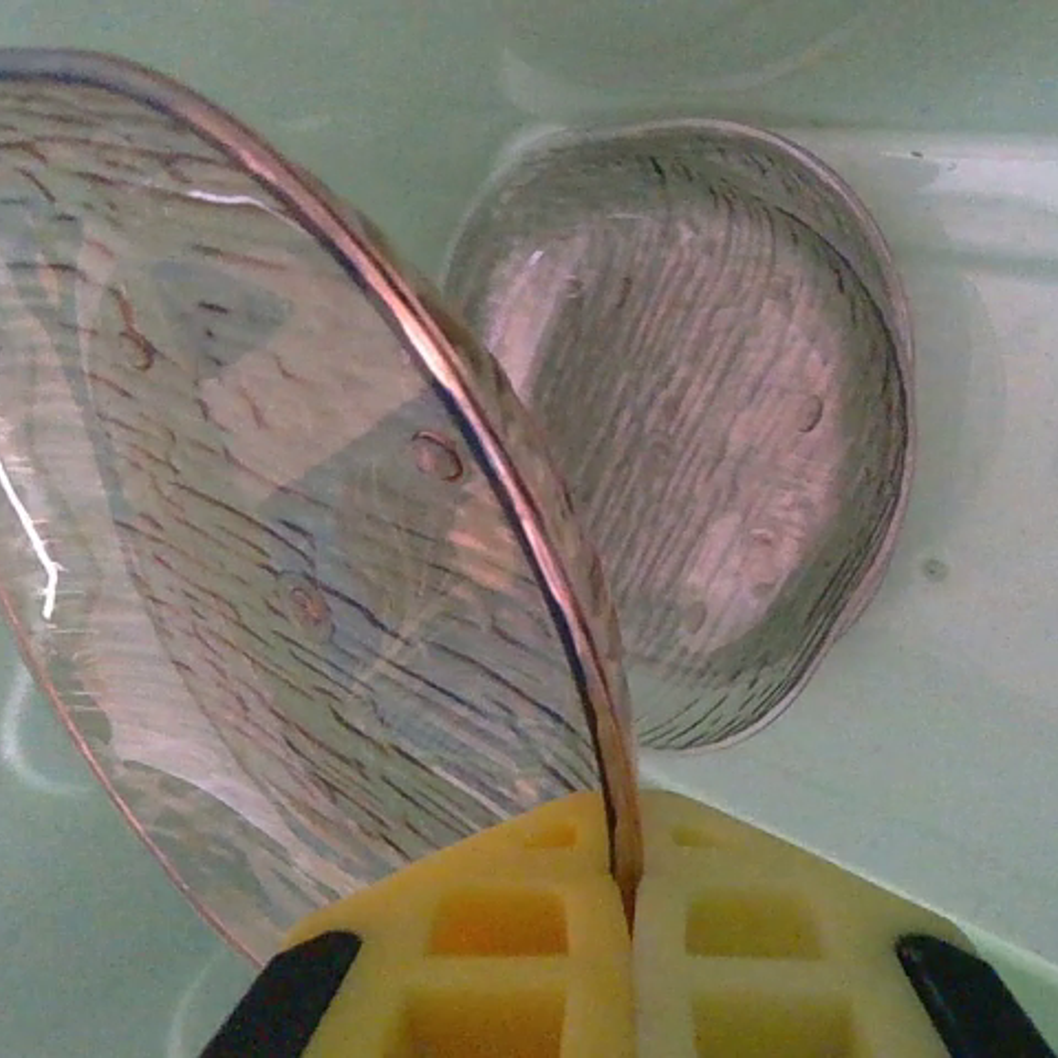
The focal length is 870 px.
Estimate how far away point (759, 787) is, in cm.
26.3
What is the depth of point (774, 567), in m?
0.235
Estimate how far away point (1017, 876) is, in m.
0.223
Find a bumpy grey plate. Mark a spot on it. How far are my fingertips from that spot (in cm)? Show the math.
Where the fingertips would meet: at (629, 838), depth ≈ 9.4 cm
Bumpy grey plate: at (677, 285), depth ≈ 23.0 cm
Forward = object depth − fingertip depth = 23.0 − 9.4 = 13.6 cm
Right of the fingertips ≈ 1.5 cm
Down from the fingertips ≈ -9.8 cm
Straight-line distance = √(forward² + right² + down²) = √(13.6² + 1.5² + (-9.8)²) = 16.8 cm
